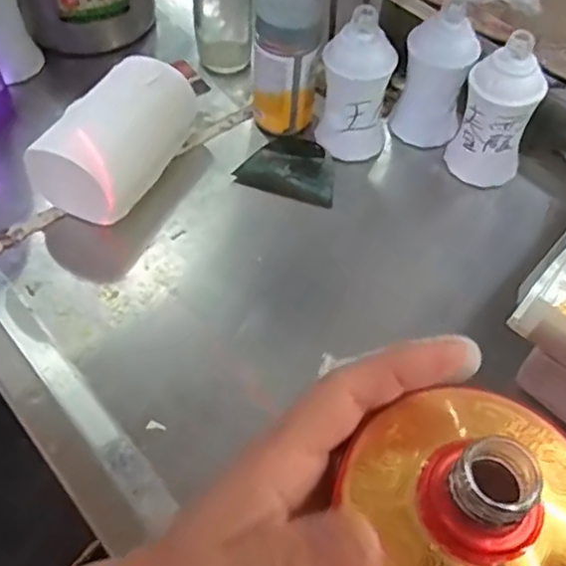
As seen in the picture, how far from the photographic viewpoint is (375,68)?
479 millimetres

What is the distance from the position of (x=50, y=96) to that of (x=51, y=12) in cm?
7.5

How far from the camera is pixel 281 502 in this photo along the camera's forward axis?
0.678ft

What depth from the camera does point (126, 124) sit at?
0.483m

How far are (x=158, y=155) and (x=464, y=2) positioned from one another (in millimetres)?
259

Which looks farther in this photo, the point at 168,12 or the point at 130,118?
the point at 168,12

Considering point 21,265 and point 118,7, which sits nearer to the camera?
point 21,265

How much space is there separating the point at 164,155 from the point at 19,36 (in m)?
0.188

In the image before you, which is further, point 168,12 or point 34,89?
point 168,12

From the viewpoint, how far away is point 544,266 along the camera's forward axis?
0.392m

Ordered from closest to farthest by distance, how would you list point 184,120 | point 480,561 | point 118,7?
point 480,561, point 184,120, point 118,7

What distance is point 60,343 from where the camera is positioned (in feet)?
1.409

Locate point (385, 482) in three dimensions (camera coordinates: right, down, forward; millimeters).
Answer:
(33, 65, 205)

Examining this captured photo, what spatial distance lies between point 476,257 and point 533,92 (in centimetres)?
14.3

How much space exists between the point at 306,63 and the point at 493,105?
0.146 metres

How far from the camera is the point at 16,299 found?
448 millimetres

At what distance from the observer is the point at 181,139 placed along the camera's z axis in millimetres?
529

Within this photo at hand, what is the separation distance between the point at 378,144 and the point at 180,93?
6.66 inches

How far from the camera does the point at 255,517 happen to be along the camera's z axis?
205 millimetres

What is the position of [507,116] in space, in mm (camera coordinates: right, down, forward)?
(168, -124, 472)

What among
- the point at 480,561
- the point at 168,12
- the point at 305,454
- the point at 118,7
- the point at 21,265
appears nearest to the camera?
the point at 480,561

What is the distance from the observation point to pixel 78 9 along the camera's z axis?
0.570m

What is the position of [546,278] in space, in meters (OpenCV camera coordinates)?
(0.161, -0.003, 0.385)
